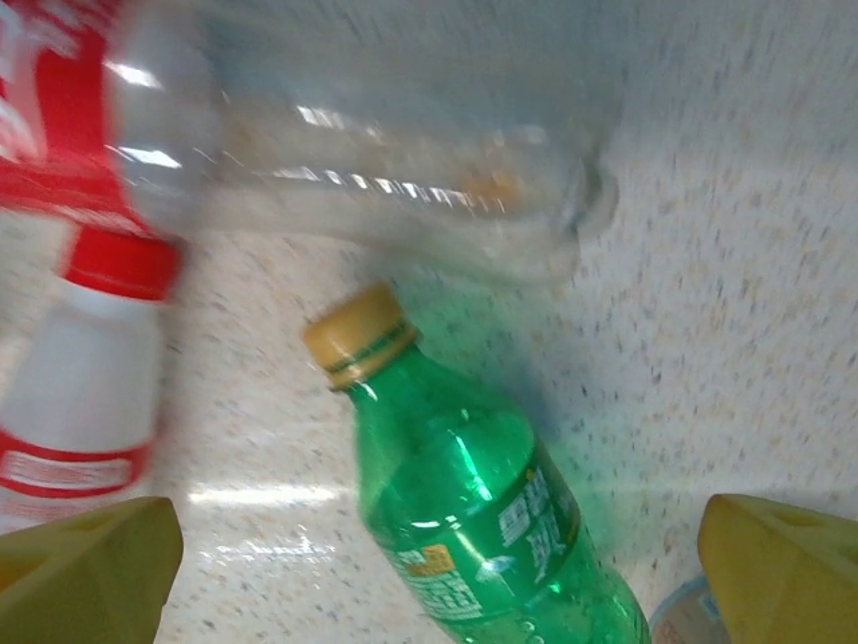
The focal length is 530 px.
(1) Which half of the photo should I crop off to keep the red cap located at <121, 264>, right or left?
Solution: right
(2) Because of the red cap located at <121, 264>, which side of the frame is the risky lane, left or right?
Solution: left
